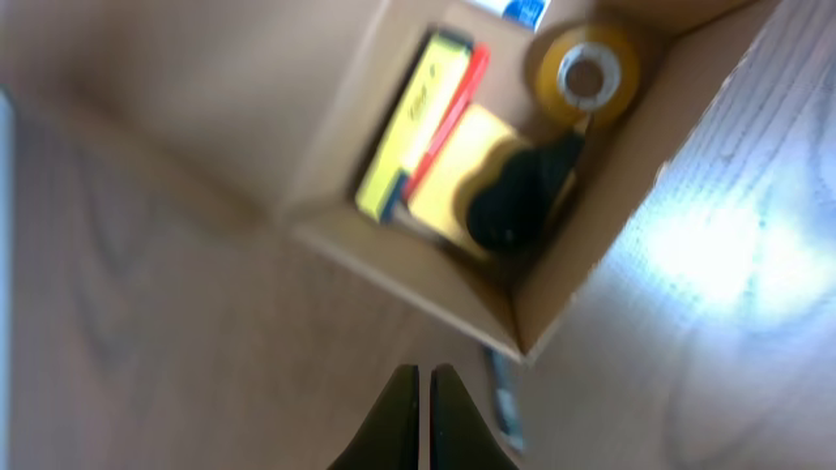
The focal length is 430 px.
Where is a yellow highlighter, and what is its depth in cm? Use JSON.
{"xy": [446, 58], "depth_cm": 23.7}
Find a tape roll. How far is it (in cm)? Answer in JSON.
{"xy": [588, 73], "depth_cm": 25.6}
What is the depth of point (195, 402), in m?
0.36
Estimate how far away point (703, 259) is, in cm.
27.7
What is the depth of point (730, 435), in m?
0.30
